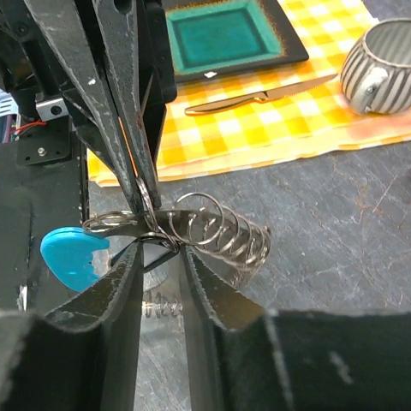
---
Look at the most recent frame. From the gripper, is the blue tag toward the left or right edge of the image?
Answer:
Left
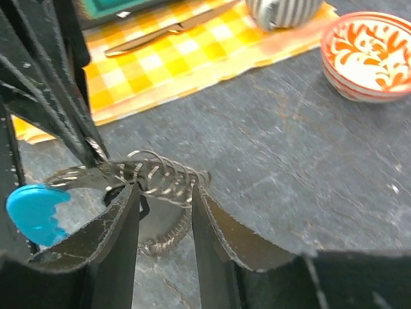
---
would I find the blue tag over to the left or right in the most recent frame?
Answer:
Left
